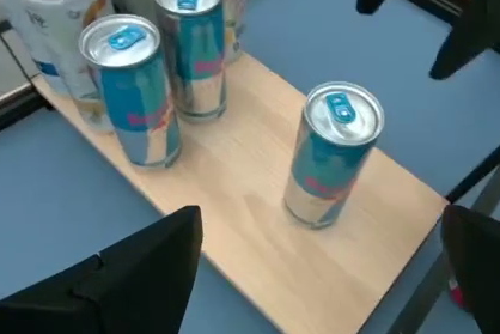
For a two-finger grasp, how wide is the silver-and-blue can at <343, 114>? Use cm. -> I'd estimate 4.7cm.
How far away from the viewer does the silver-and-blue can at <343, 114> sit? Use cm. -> I'd say 23.9cm.
